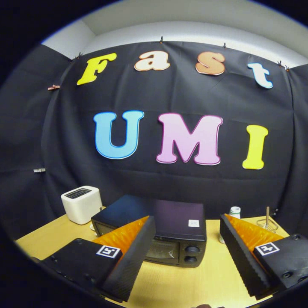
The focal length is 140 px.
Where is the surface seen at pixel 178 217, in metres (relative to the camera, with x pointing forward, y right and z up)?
(0.371, 0.062, -0.217)

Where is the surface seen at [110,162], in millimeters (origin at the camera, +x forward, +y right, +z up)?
(831, -269, -55)

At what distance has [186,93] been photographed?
29.51 inches

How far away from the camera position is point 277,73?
2.009 feet

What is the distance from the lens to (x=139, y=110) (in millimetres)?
792

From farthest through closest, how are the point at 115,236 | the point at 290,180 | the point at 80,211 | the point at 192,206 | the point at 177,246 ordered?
1. the point at 290,180
2. the point at 80,211
3. the point at 192,206
4. the point at 177,246
5. the point at 115,236

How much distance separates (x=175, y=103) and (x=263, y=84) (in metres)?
0.687

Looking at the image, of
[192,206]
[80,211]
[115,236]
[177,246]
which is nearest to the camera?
[115,236]

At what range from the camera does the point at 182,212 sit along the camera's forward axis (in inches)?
15.83

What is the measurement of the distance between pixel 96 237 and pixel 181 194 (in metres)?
0.548

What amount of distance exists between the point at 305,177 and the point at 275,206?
0.360 m

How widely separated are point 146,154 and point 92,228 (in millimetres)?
539

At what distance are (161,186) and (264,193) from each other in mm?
708

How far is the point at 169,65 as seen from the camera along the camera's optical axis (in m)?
0.752

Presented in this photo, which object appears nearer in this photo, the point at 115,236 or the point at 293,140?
the point at 115,236

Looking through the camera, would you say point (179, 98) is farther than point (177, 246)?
Yes

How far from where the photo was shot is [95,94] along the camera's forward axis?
83.2 centimetres

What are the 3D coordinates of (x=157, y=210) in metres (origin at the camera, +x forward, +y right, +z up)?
(0.423, 0.004, -0.209)

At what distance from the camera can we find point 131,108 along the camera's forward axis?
80.0 centimetres

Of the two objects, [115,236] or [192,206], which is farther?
[192,206]

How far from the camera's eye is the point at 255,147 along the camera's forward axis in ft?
2.301

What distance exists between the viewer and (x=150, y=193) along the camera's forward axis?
80.8cm

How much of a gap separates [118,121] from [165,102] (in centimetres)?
30.5
